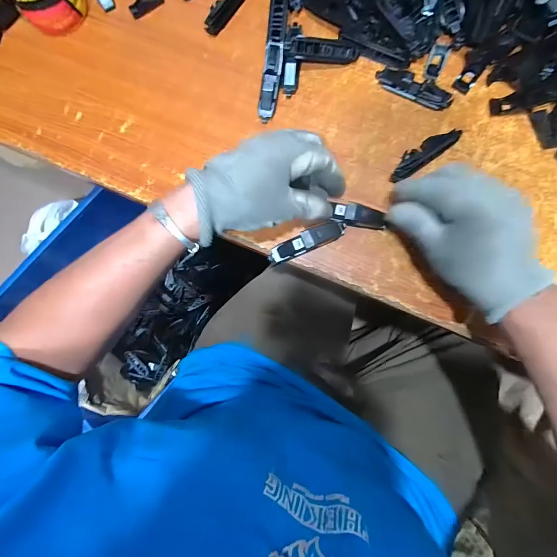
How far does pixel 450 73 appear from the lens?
1.086 ft

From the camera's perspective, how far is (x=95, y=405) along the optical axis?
65.1cm

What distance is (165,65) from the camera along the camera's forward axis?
1.151 feet

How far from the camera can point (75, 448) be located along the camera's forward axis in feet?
0.655

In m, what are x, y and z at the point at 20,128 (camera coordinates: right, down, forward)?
(-0.297, -0.173, 0.347)

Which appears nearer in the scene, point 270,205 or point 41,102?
point 270,205

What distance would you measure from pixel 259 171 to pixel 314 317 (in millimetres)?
232

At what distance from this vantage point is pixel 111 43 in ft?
1.172

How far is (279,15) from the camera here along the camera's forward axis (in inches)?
12.84

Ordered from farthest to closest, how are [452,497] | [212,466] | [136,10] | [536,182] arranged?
[452,497] → [136,10] → [536,182] → [212,466]

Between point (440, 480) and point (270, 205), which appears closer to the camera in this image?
point (270, 205)

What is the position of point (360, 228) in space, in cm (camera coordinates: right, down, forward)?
(8.5, -5.3, 32.8)

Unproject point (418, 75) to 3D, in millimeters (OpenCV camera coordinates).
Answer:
(152, -221, 335)

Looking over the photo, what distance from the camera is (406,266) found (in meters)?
0.321

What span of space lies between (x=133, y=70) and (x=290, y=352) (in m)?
0.390

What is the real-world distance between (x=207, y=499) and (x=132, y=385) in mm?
621

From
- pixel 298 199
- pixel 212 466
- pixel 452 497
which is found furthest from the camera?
pixel 452 497

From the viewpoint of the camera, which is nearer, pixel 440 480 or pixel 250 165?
pixel 250 165

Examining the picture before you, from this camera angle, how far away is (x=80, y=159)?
34.5 cm

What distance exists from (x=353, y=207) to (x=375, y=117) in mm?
111

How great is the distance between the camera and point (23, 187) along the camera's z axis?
3.871 ft

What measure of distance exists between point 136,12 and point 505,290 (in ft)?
1.578

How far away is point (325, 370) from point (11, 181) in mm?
1386
